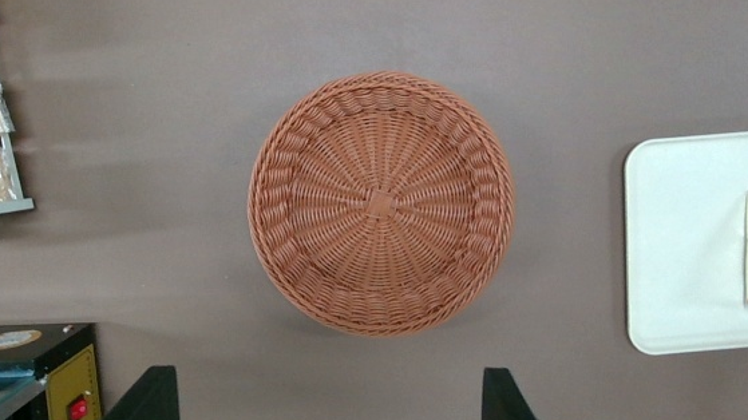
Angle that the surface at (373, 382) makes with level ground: 0 degrees
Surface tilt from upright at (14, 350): 1 degree
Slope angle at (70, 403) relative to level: 89 degrees
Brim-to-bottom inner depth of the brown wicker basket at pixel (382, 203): 4cm
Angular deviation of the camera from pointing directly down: 7 degrees
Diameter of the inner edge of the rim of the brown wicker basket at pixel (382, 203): 27cm
